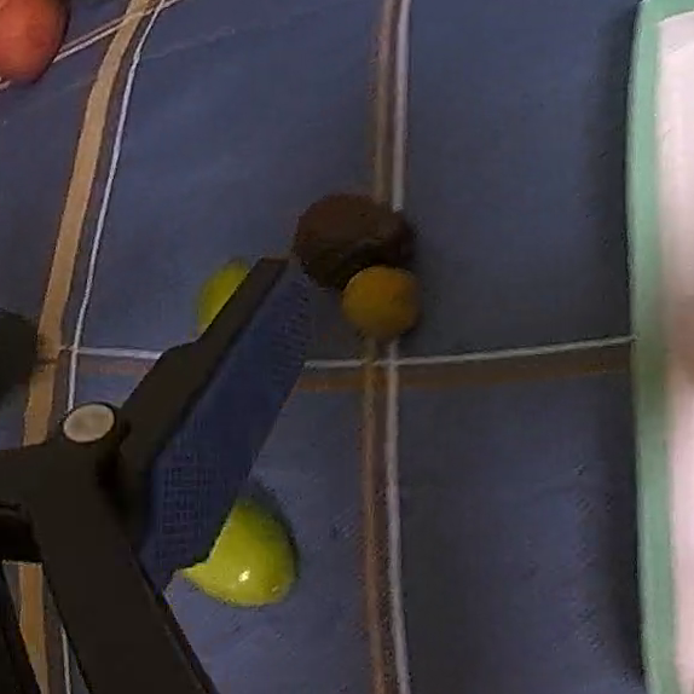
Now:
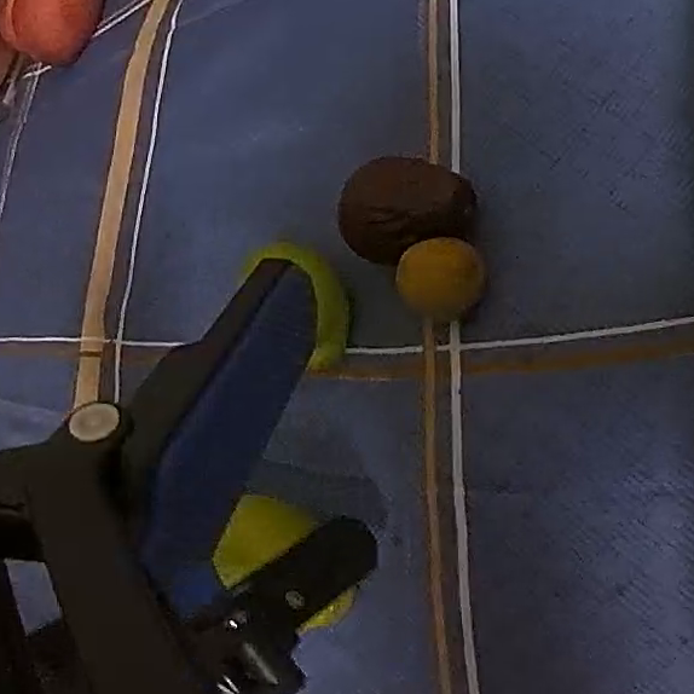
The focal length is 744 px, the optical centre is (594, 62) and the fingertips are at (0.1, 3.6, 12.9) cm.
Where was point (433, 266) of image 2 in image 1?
[376, 291]
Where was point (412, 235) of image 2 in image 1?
[358, 263]
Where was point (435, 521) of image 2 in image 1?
[370, 514]
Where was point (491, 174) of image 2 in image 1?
[428, 214]
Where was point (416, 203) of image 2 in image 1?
[363, 236]
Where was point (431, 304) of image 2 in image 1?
[372, 324]
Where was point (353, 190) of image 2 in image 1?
[307, 221]
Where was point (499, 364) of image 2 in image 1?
[429, 378]
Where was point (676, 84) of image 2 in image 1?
[589, 147]
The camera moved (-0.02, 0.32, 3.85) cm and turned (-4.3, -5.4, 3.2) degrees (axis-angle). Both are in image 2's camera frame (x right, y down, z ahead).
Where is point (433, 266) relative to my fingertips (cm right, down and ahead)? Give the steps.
Same point in image 1: (376, 291)
Lens distortion: too large to triangulate
Depth ~ 20.3 cm
Right of the camera ~ -4.6 cm
Down from the camera ~ 5.8 cm
Offset = (right, down, depth) - fingertips = (-4.6, 5.8, 20.3) - (0.1, 3.6, 12.9) = (-4.7, 2.2, 7.4) cm
If I closed now, would that point be between the fingertips? no
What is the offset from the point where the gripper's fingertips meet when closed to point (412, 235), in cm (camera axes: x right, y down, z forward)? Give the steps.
Same point in image 1: (358, 263)
Lens distortion: too large to triangulate
Depth ~ 21.1 cm
Right of the camera ~ -5.4 cm
Down from the camera ~ 5.1 cm
Offset = (right, down, depth) - fingertips = (-5.4, 5.1, 21.1) - (0.1, 3.6, 12.9) = (-5.5, 1.5, 8.2) cm
If I closed now, would that point be between the fingertips? no
